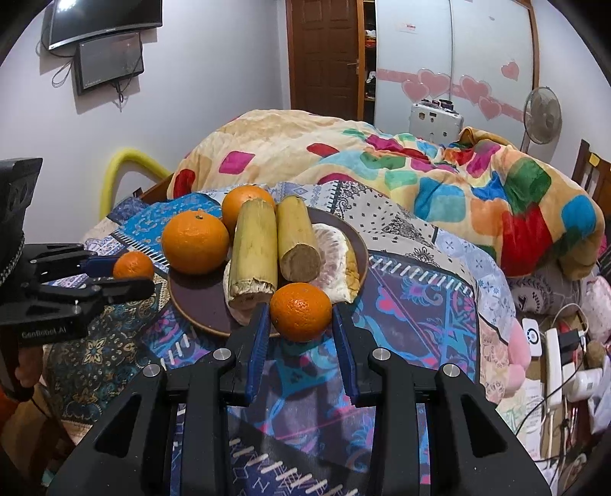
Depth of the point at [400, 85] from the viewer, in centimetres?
139.1 cm.
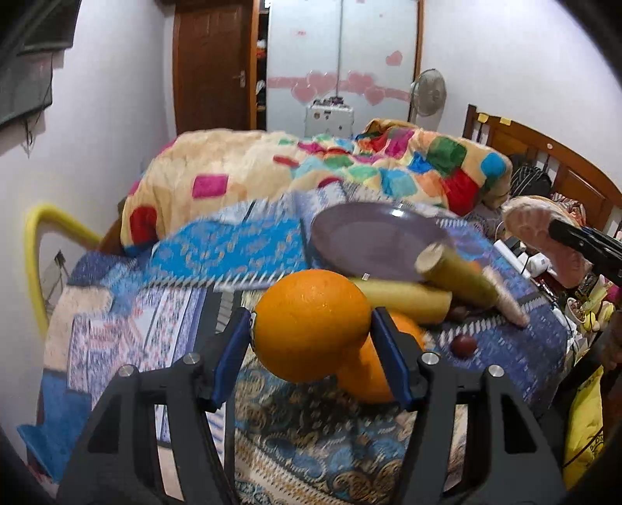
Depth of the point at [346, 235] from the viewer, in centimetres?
32.0 cm.
